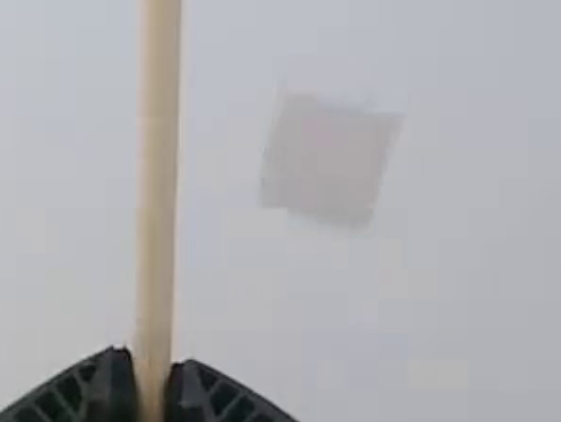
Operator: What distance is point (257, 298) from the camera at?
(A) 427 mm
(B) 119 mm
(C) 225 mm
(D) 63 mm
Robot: A
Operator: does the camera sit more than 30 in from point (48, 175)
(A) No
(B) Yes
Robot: A
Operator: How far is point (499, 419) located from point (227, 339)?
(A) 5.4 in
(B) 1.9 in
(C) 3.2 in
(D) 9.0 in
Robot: A
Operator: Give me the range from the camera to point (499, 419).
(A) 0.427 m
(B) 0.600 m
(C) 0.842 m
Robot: A
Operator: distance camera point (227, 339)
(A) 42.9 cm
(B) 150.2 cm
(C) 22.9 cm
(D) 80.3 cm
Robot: A
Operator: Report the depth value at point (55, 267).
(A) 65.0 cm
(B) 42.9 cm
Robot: B
